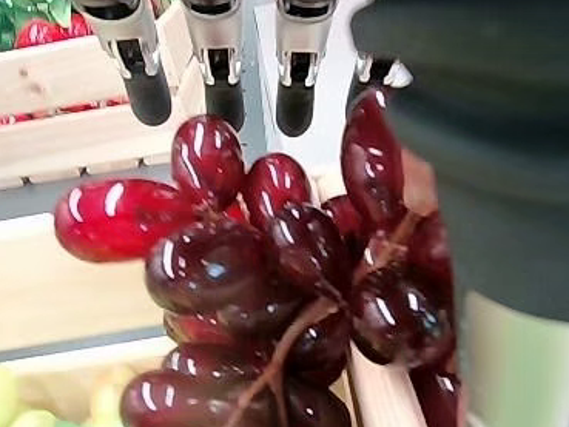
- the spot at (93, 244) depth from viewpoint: 131 mm.
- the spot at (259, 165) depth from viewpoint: 155 mm.
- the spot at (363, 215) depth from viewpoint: 129 mm.
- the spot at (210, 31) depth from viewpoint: 179 mm.
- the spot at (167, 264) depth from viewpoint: 106 mm.
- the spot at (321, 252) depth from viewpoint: 115 mm.
